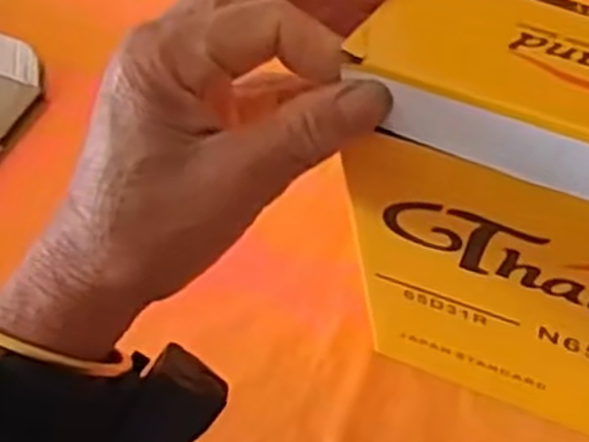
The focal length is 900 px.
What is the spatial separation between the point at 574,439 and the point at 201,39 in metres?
0.25

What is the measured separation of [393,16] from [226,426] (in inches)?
8.72

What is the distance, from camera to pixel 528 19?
0.30 meters

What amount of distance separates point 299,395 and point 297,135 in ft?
0.64

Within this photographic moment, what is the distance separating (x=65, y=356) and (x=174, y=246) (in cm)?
5.3

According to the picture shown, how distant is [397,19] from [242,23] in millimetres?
53

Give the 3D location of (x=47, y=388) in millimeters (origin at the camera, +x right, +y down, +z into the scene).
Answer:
(-78, 54, 301)

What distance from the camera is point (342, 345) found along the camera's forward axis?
452mm

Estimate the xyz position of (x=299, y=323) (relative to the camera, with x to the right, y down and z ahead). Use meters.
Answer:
(0.003, 0.053, 0.466)

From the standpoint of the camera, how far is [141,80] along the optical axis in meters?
0.28

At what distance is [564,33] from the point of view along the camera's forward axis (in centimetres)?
29.9

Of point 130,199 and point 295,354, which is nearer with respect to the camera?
point 130,199

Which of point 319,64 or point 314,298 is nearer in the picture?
point 319,64

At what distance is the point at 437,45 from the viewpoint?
294 millimetres

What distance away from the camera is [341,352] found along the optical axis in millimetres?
451

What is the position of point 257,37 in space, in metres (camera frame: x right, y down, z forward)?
(-0.010, -0.055, 0.287)

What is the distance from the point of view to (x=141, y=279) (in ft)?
0.95

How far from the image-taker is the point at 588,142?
0.883 feet

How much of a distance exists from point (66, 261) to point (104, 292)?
0.047 ft

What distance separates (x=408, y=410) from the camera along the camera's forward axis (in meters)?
0.43
